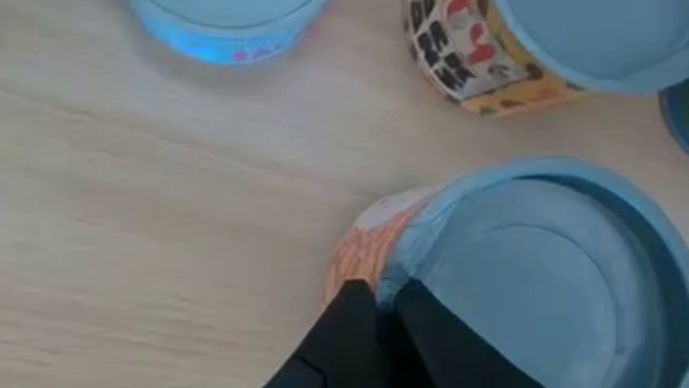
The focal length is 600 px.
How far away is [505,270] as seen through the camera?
11.5cm

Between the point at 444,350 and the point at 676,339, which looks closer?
the point at 444,350

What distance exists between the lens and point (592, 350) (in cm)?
11.9

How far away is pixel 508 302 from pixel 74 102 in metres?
0.118

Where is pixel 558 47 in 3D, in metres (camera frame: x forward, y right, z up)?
(0.133, 0.046, 0.032)

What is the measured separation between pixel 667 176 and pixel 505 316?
0.344ft

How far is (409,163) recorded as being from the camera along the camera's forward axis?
0.554 ft

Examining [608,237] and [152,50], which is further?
[152,50]

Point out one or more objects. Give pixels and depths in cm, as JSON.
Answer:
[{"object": "red-orange can", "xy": [545, 305], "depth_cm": 11.7}]

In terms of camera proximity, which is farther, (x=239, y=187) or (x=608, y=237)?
(x=239, y=187)

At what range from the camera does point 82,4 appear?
0.155m

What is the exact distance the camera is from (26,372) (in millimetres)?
151

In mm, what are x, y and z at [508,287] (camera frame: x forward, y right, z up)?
(116, 31, -18)

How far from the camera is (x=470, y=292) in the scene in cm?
11.4

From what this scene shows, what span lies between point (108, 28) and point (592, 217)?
126 mm

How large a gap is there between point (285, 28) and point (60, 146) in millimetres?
67

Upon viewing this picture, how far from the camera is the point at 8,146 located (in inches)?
5.96

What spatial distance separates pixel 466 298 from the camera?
0.372 feet
